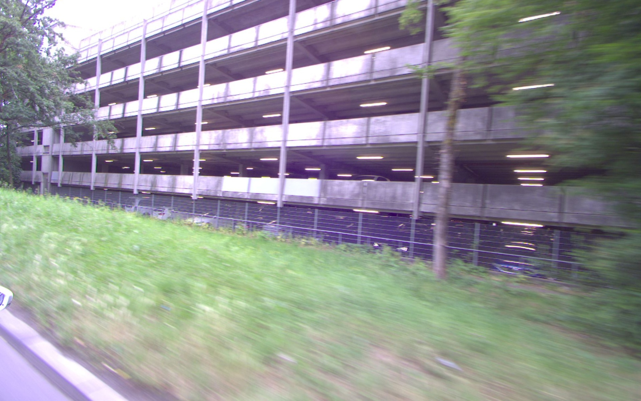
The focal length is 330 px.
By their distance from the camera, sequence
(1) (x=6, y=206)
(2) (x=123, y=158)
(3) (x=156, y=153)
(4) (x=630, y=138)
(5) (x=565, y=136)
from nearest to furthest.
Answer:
(5) (x=565, y=136) < (4) (x=630, y=138) < (1) (x=6, y=206) < (3) (x=156, y=153) < (2) (x=123, y=158)

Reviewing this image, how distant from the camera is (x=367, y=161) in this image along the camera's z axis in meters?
20.6

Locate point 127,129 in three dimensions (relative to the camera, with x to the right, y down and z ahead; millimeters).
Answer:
(-19028, -7521, 32184)

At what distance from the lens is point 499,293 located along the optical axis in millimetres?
8847

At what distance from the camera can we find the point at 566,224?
37.0ft

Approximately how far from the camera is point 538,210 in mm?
11578

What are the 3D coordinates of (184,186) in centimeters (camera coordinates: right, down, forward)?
(-947, -151, 2276)

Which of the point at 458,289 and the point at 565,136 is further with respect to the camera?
the point at 458,289

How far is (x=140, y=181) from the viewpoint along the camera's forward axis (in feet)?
85.2

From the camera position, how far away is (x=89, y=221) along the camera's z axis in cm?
743

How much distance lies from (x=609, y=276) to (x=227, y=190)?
18728mm

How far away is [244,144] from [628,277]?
17979 millimetres

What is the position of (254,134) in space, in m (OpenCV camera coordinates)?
(-3.92, -4.21, 19.16)

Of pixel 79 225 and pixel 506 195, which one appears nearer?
pixel 79 225

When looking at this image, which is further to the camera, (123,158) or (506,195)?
(123,158)

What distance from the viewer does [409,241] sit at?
45.6 ft

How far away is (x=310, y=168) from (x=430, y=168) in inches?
387

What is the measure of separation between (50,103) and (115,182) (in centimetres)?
977

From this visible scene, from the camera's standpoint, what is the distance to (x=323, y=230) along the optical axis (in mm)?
16387

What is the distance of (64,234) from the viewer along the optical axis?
5.99m

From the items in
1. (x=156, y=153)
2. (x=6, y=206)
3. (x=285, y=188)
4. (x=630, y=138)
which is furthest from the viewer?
(x=156, y=153)

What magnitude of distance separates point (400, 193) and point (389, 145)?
2.16m

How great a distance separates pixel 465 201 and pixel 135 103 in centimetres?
2594
